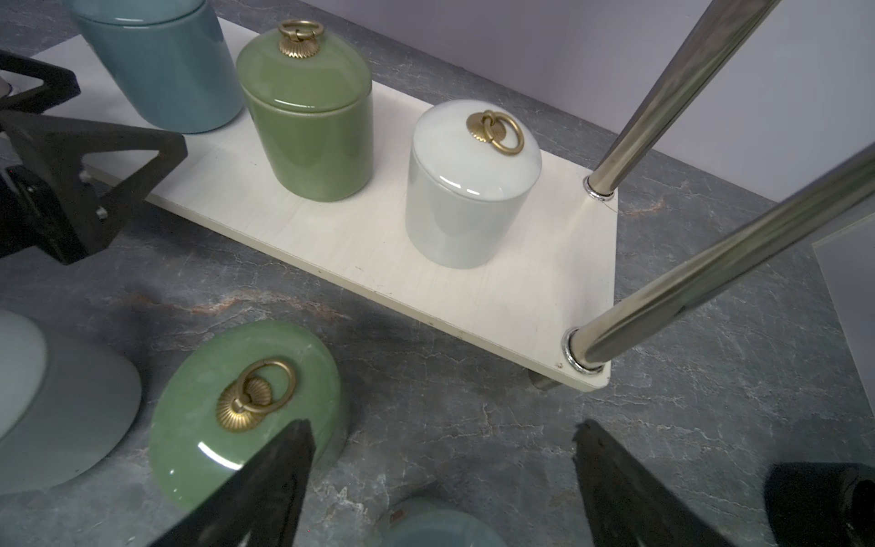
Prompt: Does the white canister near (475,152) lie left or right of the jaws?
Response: Right

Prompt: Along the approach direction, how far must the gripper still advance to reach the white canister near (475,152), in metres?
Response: 0.102 metres

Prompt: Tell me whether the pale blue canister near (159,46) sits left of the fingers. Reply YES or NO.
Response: YES

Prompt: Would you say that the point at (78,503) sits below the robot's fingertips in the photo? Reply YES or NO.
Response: YES

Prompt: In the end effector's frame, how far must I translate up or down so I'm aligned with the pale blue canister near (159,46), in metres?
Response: Up: 0.116 metres

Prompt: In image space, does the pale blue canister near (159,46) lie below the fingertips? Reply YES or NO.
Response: NO

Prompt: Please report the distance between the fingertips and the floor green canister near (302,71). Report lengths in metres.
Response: 0.184 metres

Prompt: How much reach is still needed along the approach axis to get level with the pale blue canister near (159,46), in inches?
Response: 6.3 inches

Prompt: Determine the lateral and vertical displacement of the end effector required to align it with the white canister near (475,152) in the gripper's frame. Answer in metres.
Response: Right: 0.017 metres, up: 0.066 metres

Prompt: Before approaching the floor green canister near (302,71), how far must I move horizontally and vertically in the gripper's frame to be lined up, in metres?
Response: Left: 0.077 metres, up: 0.102 metres

